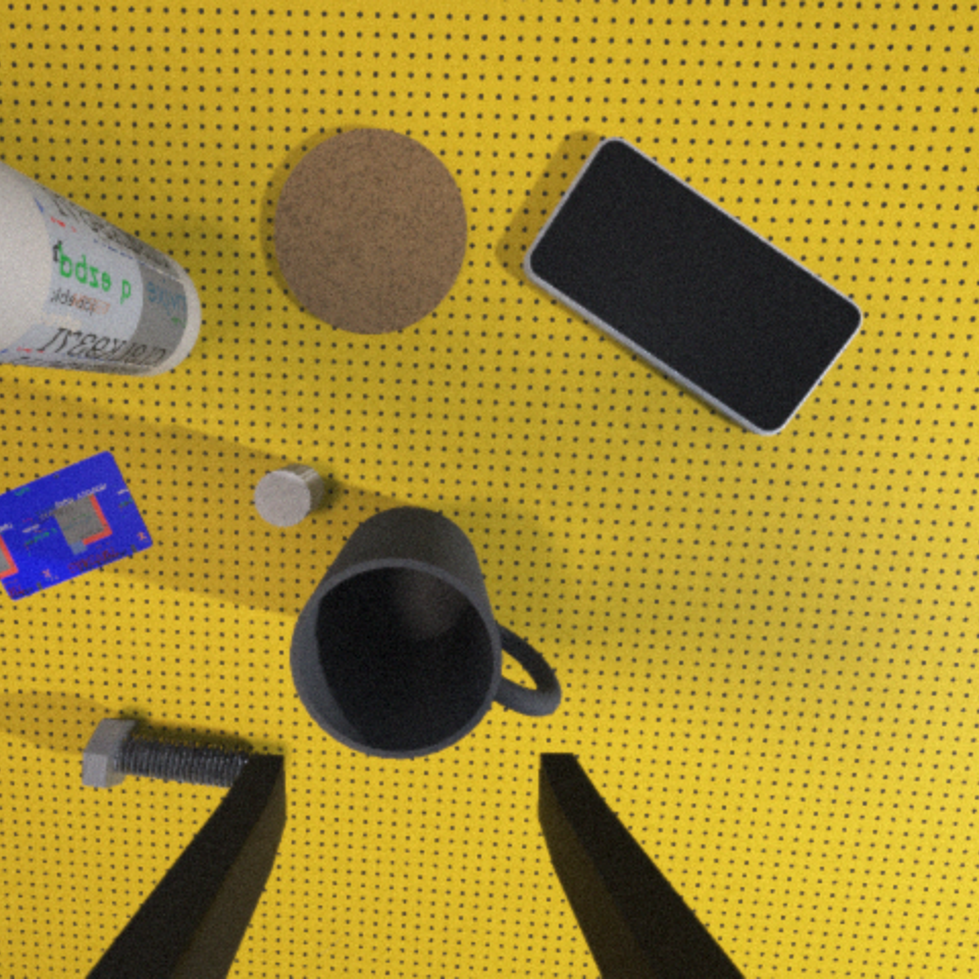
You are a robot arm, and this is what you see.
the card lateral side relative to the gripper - Left
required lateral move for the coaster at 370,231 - Left
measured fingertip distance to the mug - 14 centimeters
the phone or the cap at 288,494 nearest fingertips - The cap
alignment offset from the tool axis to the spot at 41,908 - Left by 22 centimeters / down by 19 centimeters
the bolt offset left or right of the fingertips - Left by 13 centimeters
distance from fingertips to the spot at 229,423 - 20 centimeters
